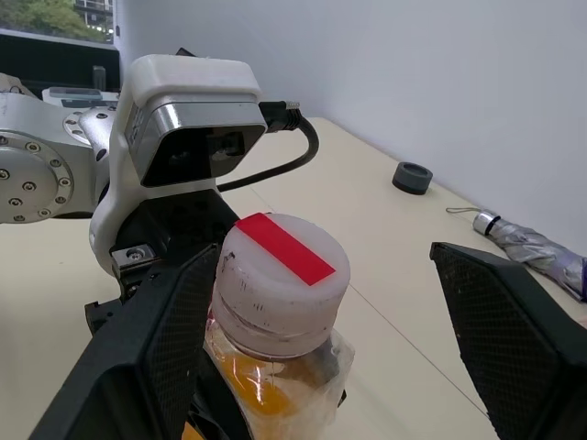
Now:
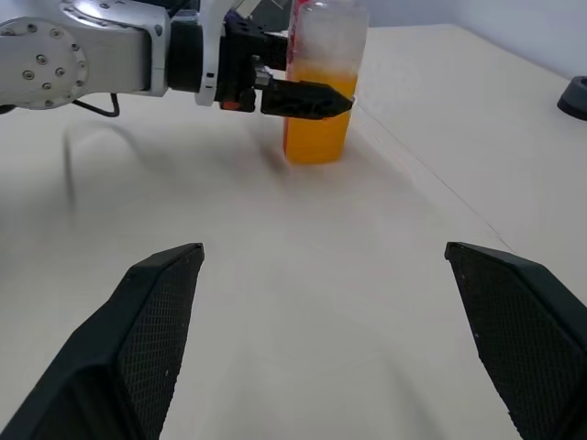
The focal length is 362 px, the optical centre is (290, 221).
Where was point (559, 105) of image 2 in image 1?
[393, 182]
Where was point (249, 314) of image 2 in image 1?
hidden
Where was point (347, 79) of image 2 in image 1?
hidden
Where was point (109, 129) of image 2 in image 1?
hidden
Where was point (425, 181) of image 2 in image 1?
hidden
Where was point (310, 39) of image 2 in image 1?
hidden
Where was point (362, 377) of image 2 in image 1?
hidden
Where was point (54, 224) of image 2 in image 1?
out of view
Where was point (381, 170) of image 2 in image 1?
hidden
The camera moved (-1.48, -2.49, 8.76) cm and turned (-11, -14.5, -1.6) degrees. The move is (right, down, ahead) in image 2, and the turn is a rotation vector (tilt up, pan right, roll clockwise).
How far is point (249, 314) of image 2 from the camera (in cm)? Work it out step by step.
Same point in image 1: hidden, so can't triangulate
Depth ≈ 22.1 cm
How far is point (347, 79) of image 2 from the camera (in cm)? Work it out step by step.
Same point in image 1: hidden, so can't triangulate
Depth ≈ 30.1 cm
